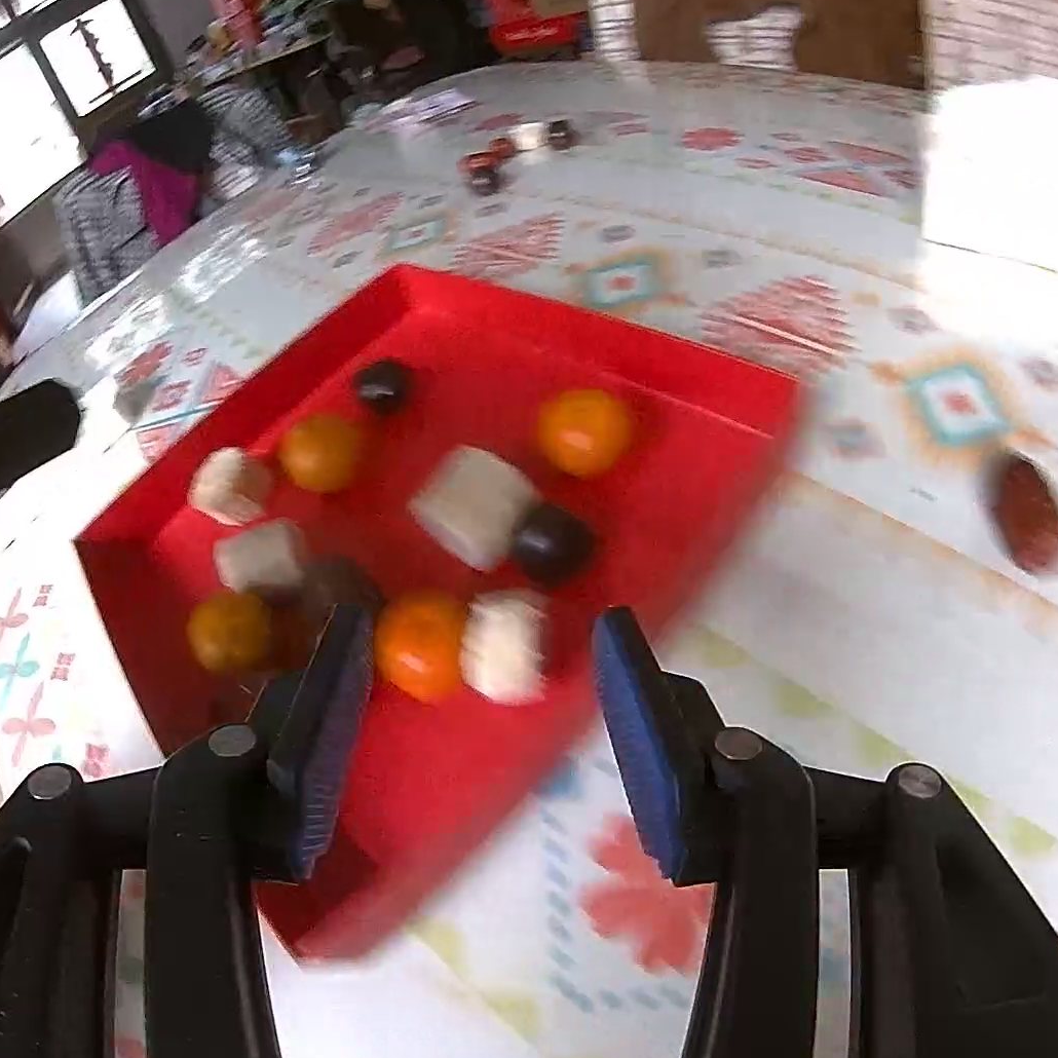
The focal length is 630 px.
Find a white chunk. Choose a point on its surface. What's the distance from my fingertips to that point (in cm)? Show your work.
Where the fingertips would meet: at (483, 631), depth ≈ 12.9 cm
White chunk: at (506, 645), depth ≈ 17.2 cm
Forward = object depth - fingertip depth = 17.2 - 12.9 = 4.3 cm
Right of the fingertips ≈ 0.7 cm
Down from the fingertips ≈ 1.6 cm
Total distance = √(forward² + right² + down²) = √(4.3² + 0.7² + 1.6²) = 4.6 cm
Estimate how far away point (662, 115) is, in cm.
49.0
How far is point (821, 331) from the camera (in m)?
0.26
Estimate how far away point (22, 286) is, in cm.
366.9
